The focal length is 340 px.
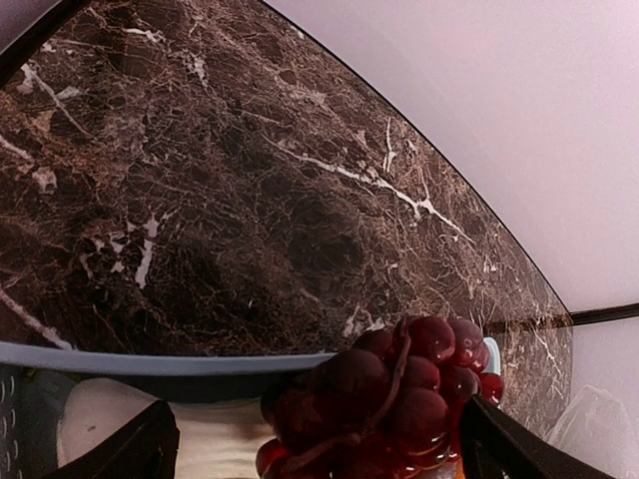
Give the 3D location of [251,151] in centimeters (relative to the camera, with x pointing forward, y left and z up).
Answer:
(22.5, 4.1, 6.1)

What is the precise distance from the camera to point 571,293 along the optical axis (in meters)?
0.674

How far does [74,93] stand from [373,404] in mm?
219

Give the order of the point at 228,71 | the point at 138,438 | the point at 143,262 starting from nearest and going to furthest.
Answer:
the point at 138,438 < the point at 143,262 < the point at 228,71

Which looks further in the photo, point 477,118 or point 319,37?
point 477,118

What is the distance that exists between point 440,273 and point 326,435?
0.887 feet

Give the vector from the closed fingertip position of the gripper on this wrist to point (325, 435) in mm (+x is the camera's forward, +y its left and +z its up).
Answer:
(0, -2, -5)

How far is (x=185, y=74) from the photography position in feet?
0.671

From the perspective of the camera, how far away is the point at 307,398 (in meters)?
0.104

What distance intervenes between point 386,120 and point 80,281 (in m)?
0.304

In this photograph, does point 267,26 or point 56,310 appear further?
point 267,26

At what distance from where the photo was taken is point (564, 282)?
63.4 cm

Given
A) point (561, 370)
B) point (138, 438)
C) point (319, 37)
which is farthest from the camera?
point (561, 370)

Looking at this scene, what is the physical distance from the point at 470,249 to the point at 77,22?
1.451 ft

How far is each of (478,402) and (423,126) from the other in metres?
0.367

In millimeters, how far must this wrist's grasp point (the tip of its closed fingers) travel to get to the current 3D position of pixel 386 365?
29

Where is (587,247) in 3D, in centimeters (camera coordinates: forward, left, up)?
(50.1, -52.2, -1.4)

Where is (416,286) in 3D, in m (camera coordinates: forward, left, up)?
(0.302, -0.096, -0.042)

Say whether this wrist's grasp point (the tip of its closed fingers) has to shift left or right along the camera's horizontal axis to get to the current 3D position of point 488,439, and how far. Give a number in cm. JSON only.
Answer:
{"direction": "right", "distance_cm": 4.5}

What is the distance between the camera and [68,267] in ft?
0.469

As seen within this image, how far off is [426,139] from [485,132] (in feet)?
0.256

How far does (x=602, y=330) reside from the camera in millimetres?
695

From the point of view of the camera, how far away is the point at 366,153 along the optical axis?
0.298 metres

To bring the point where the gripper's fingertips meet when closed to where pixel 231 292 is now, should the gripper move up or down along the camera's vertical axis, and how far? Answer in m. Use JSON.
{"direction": "up", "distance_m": 0.023}

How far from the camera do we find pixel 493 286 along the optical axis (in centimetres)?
40.6

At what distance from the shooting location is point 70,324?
138 millimetres

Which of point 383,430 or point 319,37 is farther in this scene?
point 319,37
